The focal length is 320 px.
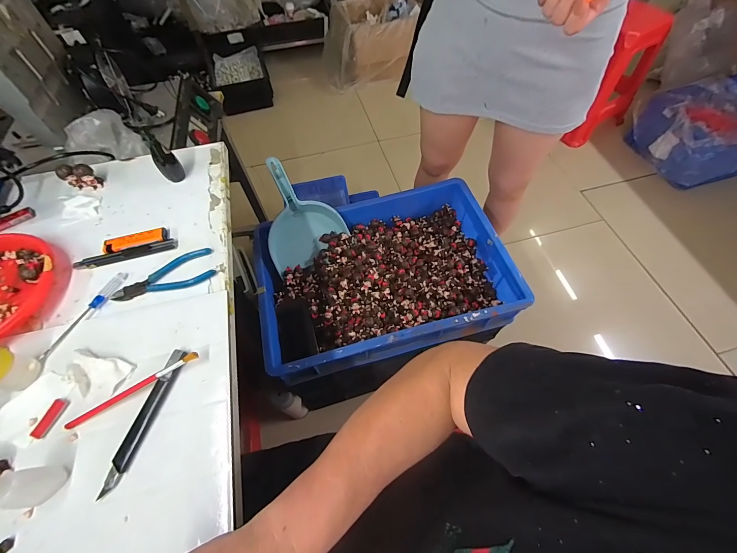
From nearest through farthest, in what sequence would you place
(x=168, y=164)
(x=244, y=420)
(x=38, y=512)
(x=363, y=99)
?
(x=38, y=512), (x=168, y=164), (x=244, y=420), (x=363, y=99)

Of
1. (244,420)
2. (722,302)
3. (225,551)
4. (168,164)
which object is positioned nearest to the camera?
(225,551)

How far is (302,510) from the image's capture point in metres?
0.238

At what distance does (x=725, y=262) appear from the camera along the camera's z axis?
4.448ft

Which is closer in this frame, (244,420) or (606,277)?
(244,420)

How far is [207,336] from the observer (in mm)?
382

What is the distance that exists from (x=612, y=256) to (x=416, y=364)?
4.684 ft

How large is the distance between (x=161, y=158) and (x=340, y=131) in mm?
1352

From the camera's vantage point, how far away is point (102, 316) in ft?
1.319

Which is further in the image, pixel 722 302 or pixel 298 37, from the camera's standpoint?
pixel 298 37

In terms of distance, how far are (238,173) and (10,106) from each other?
55.9 centimetres

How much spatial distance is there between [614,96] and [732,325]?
114.3 centimetres

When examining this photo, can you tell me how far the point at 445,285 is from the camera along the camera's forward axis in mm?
787

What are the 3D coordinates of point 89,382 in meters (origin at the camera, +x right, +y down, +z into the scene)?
(-0.307, 0.117, 0.355)

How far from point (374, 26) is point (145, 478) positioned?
2027 mm

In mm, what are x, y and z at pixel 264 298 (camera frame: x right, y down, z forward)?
(-239, 51, 744)

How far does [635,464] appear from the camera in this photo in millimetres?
149

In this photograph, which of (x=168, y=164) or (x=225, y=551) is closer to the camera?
(x=225, y=551)

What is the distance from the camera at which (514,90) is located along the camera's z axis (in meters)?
0.621

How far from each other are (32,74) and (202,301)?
1.608 ft

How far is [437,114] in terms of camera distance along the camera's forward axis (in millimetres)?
763

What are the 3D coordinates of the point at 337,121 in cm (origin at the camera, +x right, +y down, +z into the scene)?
(-16.0, -80.7, 167.8)

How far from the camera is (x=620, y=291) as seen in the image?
135.7 cm
